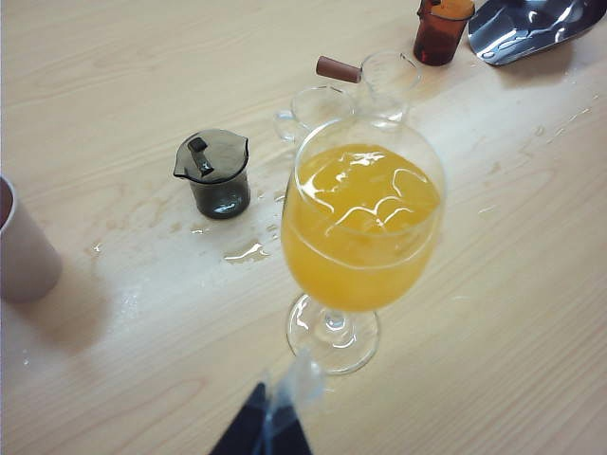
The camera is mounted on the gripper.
Input: The point at (x=115, y=267) or the point at (x=309, y=414), which one's closer?
Output: the point at (x=309, y=414)
Input: Out of the point at (x=418, y=59) and the point at (x=304, y=176), which one is the farther away?
Output: the point at (x=418, y=59)
Input: How far off is the point at (x=577, y=416) from whoever took this picture? Roughly is fine.
Output: 13 inches
Input: How far off is the point at (x=106, y=286) from whoever took this picture? Roughly is fine.
Output: 14 inches
Input: Compute the depth of the point at (x=500, y=238) in camera coordinates. Roughly is fine.
Output: 16 inches
Input: How far would I have to move to get from the point at (x=115, y=267) to the point at (x=304, y=176) in a straight line? Roughly is fine.
Output: 10 inches
